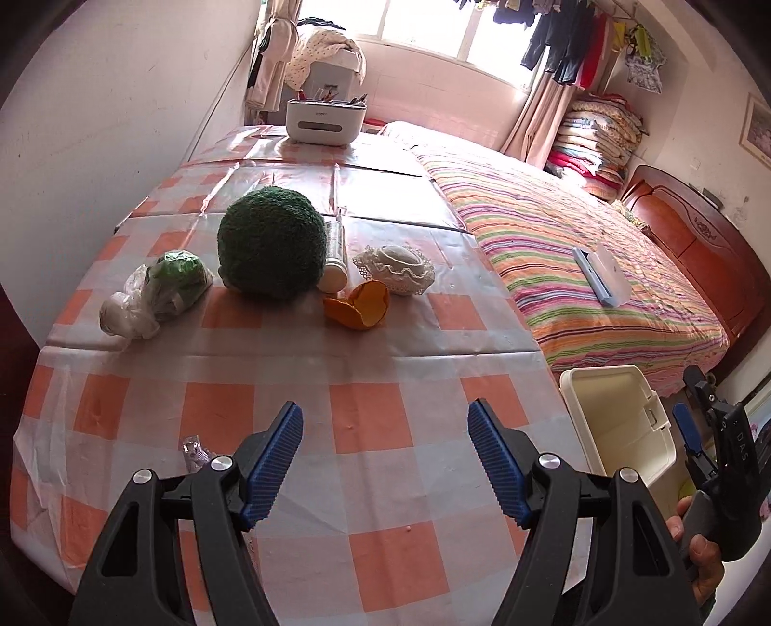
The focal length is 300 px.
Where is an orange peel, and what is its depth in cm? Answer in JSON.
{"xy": [358, 305], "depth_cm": 25.2}
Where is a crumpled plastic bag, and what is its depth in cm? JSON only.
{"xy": [154, 294], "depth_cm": 18.7}
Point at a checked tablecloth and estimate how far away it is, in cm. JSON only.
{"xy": [366, 434], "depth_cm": 20.0}
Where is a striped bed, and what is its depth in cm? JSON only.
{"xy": [546, 233], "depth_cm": 55.6}
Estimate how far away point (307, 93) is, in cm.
145.2
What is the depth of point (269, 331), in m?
0.240
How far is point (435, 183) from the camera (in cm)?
61.0
